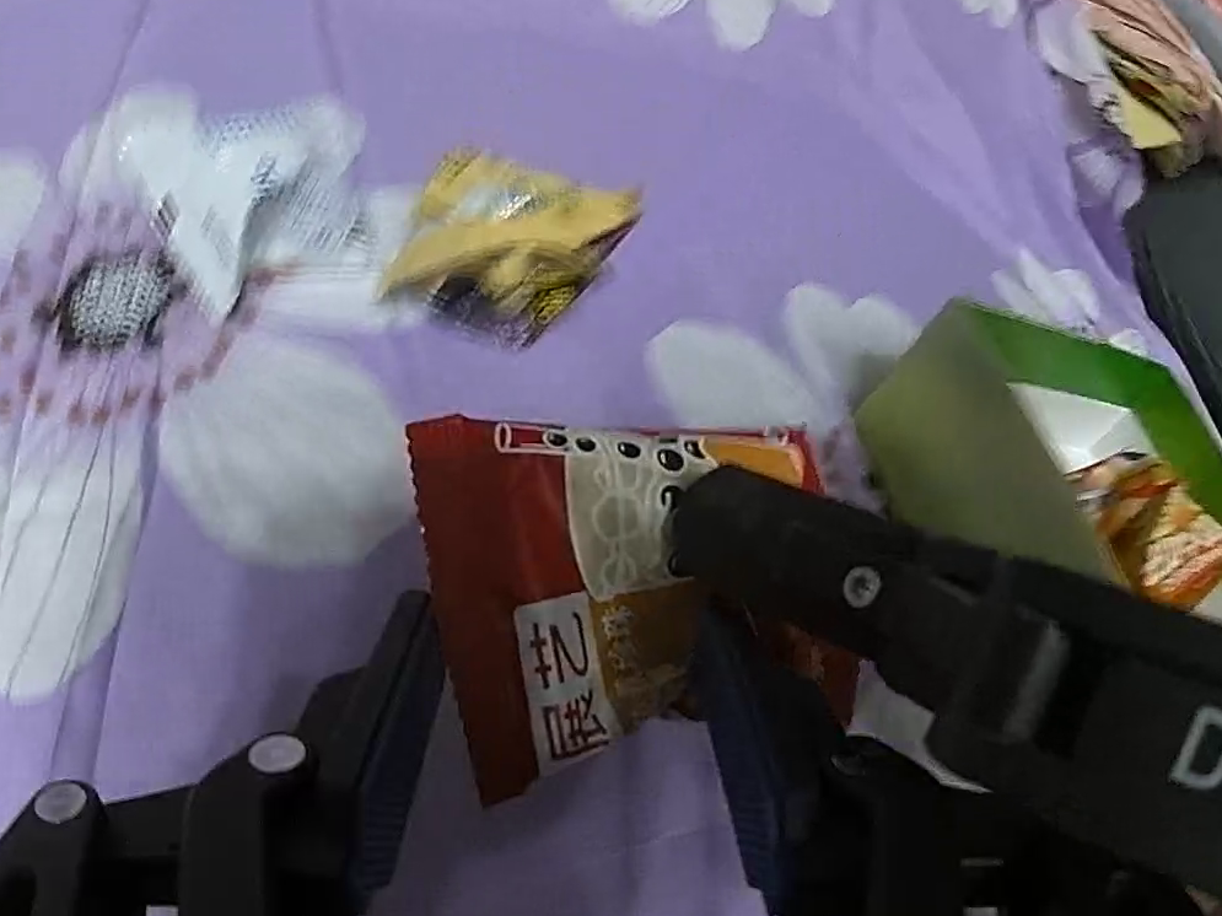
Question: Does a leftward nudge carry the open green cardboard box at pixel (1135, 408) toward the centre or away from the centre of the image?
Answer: Toward the centre

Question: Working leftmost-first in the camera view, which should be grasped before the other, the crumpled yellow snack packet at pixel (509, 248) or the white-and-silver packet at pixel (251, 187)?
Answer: The white-and-silver packet

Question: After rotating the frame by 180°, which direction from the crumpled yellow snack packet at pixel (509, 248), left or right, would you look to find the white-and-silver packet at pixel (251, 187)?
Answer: Right

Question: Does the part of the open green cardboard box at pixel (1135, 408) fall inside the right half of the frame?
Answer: Yes

